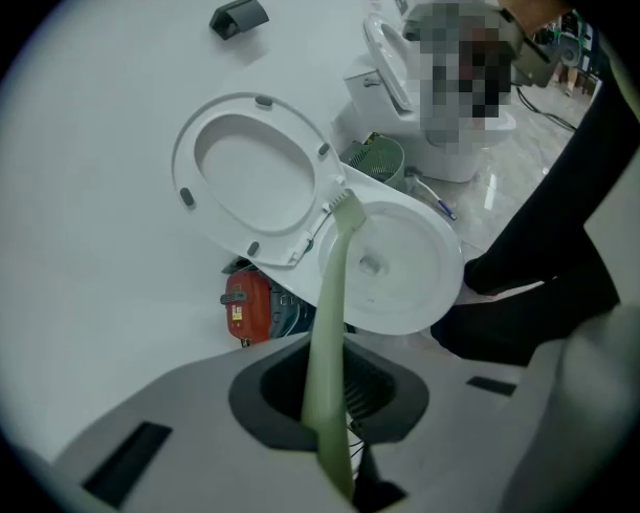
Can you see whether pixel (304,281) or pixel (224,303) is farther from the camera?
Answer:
Pixel (224,303)
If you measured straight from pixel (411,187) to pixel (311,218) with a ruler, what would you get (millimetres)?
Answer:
688 mm
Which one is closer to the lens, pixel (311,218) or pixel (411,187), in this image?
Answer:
Pixel (311,218)
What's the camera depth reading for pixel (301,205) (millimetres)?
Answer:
419 mm
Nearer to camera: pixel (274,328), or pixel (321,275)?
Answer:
Pixel (321,275)
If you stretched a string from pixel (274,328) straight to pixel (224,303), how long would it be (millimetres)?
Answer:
223 mm
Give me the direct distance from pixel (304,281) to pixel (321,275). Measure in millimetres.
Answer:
54 mm
